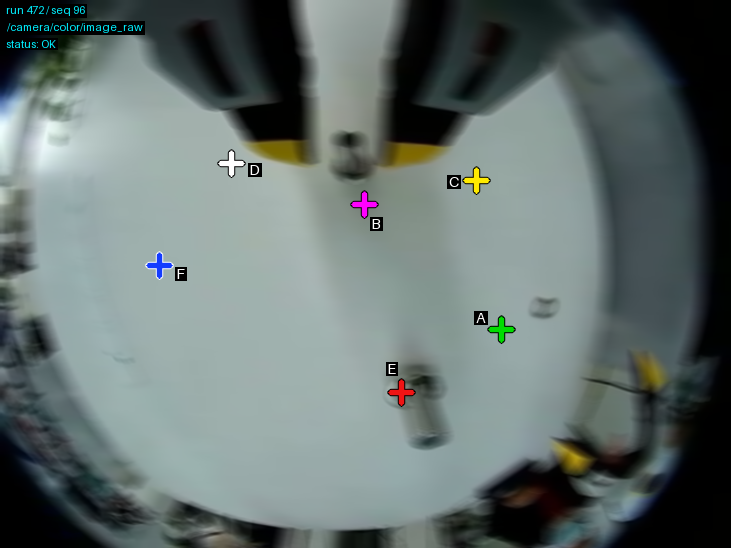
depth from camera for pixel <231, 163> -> 14.4 centimeters
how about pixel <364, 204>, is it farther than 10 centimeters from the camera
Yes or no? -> yes
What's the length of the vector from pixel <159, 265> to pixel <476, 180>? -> 26.1 centimeters
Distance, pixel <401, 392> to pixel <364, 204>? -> 13.4 centimeters
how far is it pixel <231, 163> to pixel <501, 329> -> 24.3 centimeters
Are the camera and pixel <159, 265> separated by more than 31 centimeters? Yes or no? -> no
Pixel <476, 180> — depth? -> 14.6 centimeters
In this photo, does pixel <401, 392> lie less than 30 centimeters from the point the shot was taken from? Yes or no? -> yes
